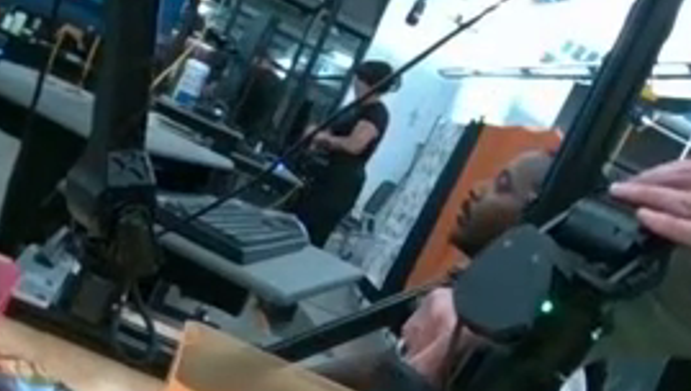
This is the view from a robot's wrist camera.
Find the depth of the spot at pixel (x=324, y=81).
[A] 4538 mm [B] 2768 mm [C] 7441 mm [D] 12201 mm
[A]
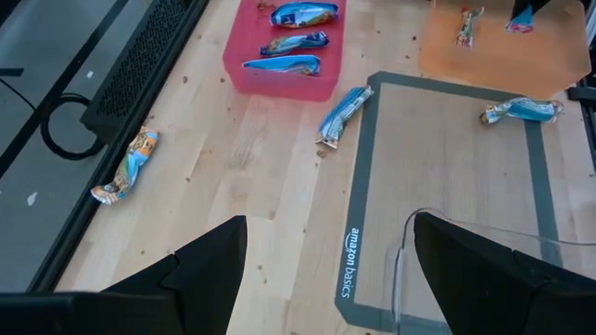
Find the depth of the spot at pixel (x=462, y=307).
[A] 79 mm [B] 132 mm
[A]
